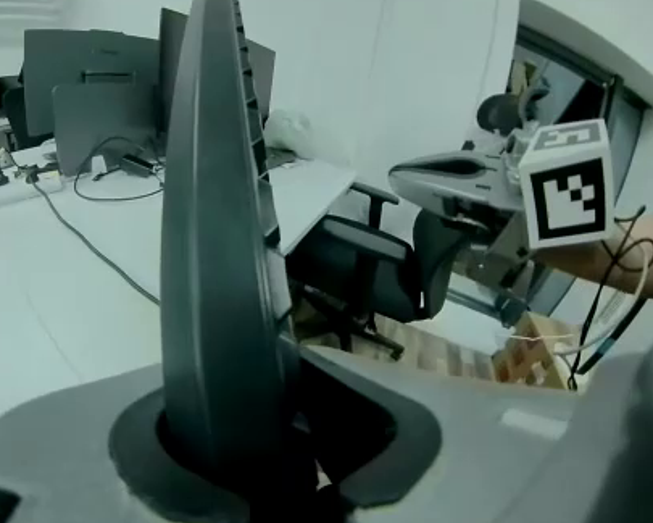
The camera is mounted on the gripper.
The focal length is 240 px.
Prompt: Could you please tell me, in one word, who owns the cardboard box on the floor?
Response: Unknown

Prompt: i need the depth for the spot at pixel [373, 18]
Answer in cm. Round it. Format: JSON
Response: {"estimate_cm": 83}

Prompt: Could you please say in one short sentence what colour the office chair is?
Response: The office chair is black.

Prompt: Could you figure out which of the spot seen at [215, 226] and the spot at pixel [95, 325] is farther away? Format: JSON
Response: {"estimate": "spot at pixel [95, 325]"}

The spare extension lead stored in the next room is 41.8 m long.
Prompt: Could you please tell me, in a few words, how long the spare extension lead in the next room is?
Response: It is 41.8 m long.

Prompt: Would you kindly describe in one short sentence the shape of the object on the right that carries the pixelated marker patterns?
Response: It is shaped like a cube.

